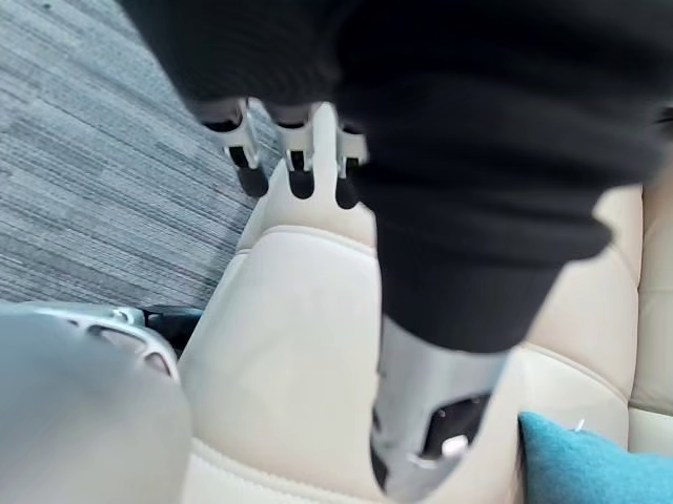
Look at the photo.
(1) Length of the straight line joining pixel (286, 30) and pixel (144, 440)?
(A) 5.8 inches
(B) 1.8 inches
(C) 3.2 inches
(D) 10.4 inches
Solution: (A)
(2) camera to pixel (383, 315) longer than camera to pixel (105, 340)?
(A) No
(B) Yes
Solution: (A)
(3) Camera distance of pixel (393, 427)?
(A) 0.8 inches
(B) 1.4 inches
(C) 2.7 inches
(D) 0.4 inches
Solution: (C)
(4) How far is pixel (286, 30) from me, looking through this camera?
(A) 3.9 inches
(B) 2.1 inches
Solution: (B)
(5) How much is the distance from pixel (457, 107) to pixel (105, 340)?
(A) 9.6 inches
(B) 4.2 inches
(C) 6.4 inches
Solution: (C)
